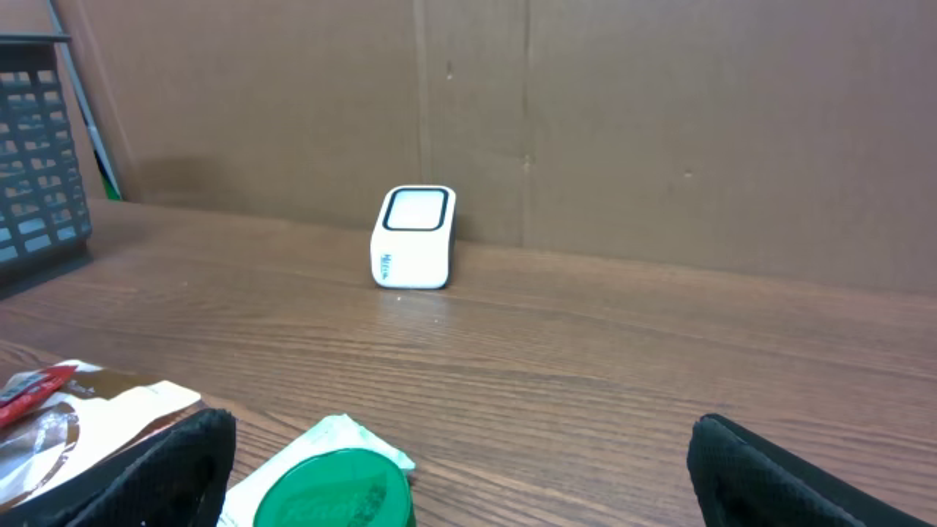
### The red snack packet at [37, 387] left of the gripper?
Yep.

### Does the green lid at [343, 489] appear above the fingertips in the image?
Nope.

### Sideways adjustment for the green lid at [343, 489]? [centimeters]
5.4 centimeters left.

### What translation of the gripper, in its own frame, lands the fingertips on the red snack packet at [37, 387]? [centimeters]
31.8 centimeters left / 15.9 centimeters down / 20.5 centimeters forward.

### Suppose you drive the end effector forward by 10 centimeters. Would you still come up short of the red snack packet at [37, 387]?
Yep.

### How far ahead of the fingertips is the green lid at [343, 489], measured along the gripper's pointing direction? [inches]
About 3.0 inches.

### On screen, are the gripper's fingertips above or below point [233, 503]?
Above.

